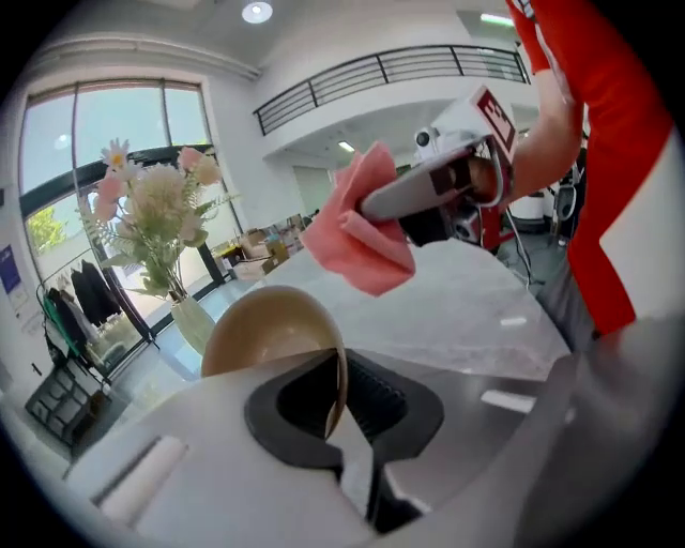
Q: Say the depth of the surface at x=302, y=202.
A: 4.64 meters
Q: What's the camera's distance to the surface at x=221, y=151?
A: 2.27 meters
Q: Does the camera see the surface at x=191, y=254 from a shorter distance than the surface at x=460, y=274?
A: no
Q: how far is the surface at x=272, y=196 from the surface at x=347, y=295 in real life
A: 4.05 meters
